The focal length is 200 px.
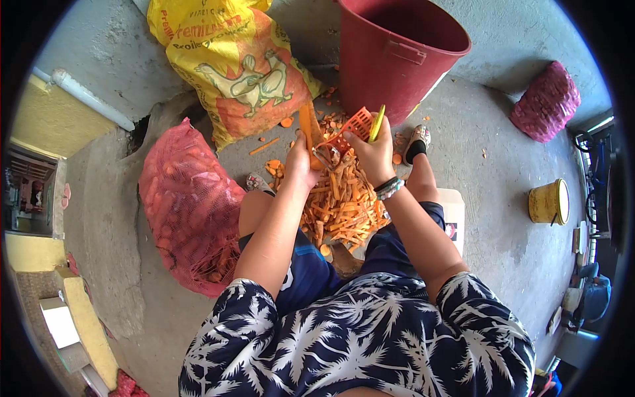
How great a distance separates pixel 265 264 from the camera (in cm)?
30.9

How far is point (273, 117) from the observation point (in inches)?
29.62

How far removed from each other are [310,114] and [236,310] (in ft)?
1.18

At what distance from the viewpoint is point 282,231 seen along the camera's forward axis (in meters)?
0.33

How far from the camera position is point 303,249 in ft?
1.30

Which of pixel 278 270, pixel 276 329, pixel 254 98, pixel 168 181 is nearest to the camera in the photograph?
pixel 276 329

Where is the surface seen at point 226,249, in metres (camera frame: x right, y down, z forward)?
(-0.304, 0.163, 0.643)

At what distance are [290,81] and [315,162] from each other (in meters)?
0.51

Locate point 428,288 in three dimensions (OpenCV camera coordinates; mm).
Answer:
(196, 149, 287)

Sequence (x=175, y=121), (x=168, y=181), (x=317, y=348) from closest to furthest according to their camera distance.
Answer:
(x=317, y=348), (x=168, y=181), (x=175, y=121)

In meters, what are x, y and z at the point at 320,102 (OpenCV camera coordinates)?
(0.029, -0.469, 0.878)

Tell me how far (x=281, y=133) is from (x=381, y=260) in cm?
69.3

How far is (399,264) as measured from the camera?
16.01 inches

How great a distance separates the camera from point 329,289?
0.38m

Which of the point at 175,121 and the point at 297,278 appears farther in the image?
the point at 175,121

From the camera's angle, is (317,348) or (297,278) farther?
(297,278)

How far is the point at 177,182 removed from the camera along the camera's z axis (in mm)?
581

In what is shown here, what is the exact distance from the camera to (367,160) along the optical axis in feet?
1.01

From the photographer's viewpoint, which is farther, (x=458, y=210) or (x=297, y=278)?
(x=458, y=210)

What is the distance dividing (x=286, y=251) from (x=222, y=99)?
2.011 feet

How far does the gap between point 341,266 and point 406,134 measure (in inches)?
27.09

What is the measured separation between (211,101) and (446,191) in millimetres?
1028

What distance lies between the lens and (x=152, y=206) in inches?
21.90
